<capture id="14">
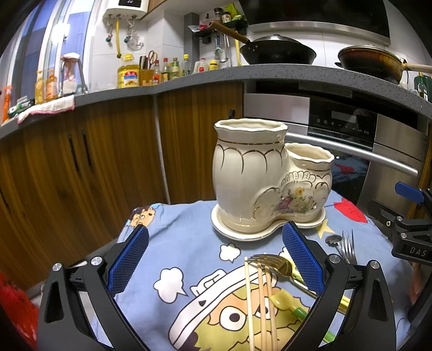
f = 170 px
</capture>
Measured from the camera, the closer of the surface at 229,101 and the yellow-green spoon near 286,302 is the yellow-green spoon near 286,302.
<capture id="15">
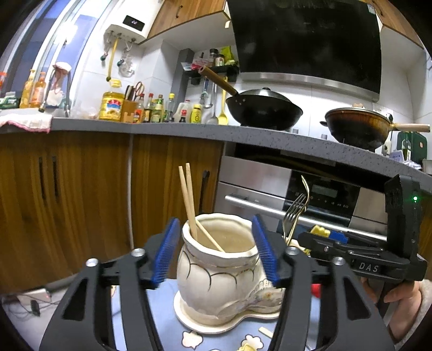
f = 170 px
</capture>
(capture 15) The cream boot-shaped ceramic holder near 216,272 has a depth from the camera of 13 cm.
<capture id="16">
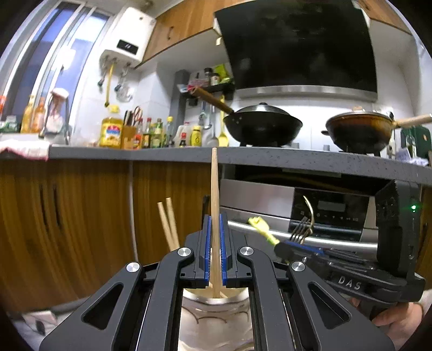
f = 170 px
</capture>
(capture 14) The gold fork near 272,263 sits 17 cm from the camera.
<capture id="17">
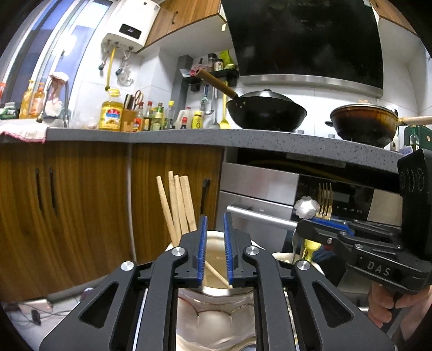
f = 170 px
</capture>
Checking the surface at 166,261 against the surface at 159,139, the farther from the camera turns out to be the surface at 159,139.
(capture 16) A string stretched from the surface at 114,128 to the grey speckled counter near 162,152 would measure 65 cm.
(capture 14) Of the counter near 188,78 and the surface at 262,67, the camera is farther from the counter near 188,78.
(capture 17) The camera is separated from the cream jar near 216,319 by 9 cm.
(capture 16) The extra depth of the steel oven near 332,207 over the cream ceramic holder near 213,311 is 21 cm.
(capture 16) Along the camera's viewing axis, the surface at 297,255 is 14 cm out.
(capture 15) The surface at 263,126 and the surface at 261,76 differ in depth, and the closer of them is the surface at 263,126.
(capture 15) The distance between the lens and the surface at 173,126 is 52 cm.
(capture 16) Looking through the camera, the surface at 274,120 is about 56 cm away.
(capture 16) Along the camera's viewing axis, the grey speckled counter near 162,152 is 55 cm out.
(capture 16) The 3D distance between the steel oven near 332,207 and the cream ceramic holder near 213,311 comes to 34 cm.
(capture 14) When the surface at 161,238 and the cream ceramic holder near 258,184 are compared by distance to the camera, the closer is the cream ceramic holder near 258,184.
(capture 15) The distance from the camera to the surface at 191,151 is 53 cm.
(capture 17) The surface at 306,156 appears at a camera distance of 42 cm.
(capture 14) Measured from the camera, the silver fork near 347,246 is 18 cm away.
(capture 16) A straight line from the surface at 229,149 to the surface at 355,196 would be 33 cm long.
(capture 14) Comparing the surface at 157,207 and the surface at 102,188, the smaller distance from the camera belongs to the surface at 157,207.
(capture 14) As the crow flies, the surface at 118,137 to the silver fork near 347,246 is 82 cm.
